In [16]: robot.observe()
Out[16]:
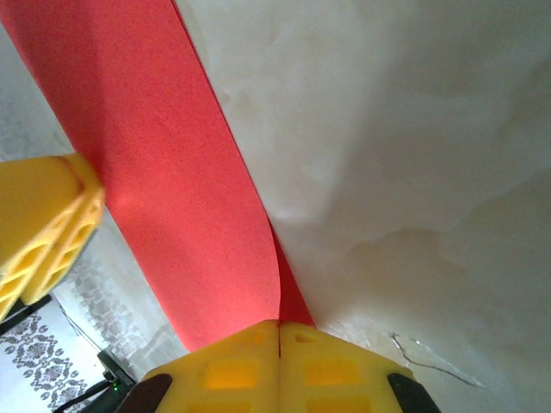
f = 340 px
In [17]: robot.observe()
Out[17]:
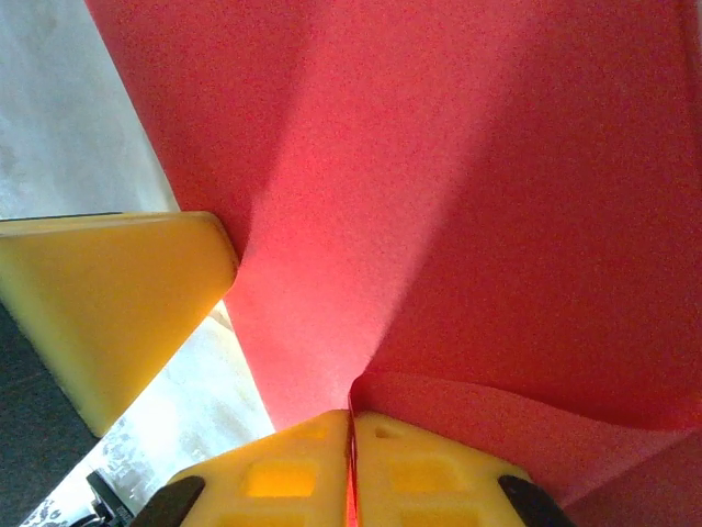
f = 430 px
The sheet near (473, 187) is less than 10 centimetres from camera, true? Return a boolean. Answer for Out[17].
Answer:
True
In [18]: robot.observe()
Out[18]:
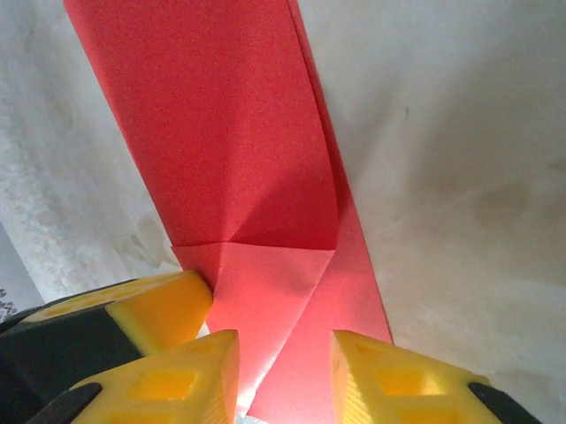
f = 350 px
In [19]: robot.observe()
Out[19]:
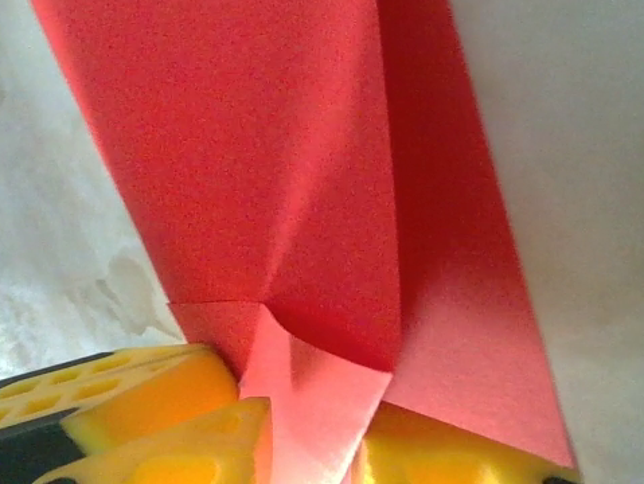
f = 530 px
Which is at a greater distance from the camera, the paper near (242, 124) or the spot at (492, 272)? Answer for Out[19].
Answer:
paper near (242, 124)
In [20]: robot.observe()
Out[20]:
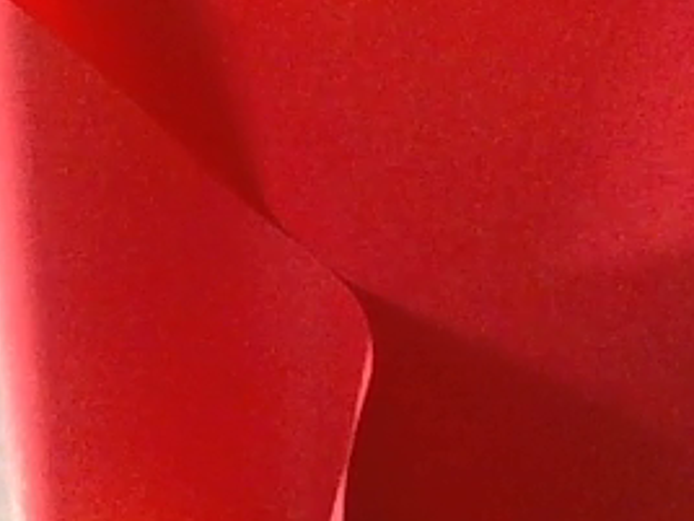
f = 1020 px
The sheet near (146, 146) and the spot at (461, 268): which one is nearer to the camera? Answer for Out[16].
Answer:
spot at (461, 268)
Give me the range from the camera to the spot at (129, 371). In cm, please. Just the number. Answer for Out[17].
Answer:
7.2
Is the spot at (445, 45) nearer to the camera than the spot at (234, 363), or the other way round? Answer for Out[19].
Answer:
spot at (445, 45)
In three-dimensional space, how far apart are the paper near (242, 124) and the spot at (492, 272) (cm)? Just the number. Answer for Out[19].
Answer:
4.9
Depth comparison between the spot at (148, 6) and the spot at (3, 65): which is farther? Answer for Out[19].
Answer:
spot at (3, 65)
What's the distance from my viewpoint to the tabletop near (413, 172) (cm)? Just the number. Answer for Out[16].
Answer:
5.2
